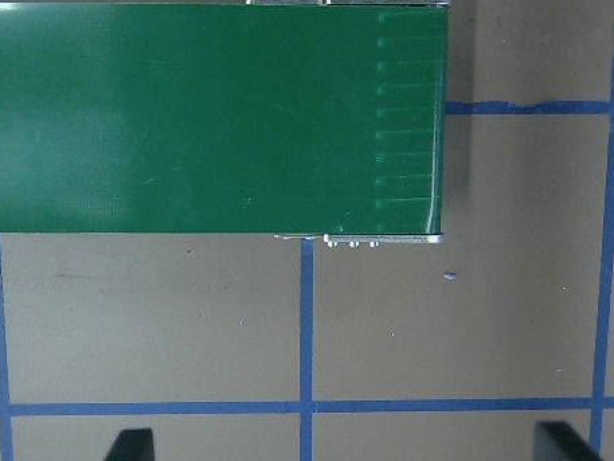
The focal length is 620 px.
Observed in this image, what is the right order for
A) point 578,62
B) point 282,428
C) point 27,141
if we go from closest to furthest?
point 27,141, point 578,62, point 282,428

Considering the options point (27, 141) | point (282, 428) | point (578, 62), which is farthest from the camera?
point (282, 428)

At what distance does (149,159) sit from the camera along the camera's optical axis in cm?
40.5

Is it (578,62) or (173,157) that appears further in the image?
(578,62)

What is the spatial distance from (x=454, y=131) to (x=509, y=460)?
27.6cm

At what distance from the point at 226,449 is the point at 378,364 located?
0.468ft

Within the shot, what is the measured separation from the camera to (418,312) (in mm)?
501

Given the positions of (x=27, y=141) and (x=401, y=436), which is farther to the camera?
(x=401, y=436)

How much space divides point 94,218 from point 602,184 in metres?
0.381

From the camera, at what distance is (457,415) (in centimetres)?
51.7

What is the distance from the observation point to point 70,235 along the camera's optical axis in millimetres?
481

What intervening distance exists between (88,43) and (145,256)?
0.169 metres

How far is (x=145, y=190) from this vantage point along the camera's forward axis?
407 mm

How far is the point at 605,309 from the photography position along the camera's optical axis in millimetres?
506

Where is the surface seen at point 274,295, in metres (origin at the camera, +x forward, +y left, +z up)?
(0.495, 0.026, -0.051)

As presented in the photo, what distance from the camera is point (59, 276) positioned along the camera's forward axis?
19.14 inches

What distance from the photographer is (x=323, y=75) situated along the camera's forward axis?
0.400 metres

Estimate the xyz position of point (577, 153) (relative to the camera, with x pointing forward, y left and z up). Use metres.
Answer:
(0.484, -0.209, 0.060)

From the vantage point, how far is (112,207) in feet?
1.339

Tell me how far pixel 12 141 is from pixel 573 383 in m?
0.463

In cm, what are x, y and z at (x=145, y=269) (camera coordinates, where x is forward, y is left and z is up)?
(48.8, 12.7, -3.1)

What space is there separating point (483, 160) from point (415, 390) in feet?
0.632

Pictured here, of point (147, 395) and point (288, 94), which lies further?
point (147, 395)
